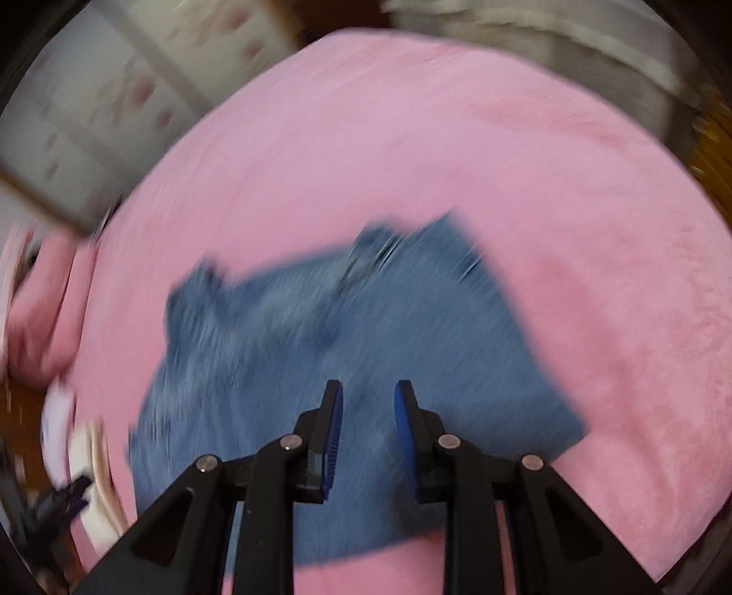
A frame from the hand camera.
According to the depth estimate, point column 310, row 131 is 381 mm from the camera.
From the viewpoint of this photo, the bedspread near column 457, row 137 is 266 mm away.
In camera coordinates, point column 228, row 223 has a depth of 366 mm.
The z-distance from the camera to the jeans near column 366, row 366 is 192 mm.
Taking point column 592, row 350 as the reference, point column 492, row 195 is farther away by 72 mm.
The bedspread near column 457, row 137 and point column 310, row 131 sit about 244 mm from each other.
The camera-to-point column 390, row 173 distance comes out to 280 mm.
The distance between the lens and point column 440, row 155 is 264 mm.
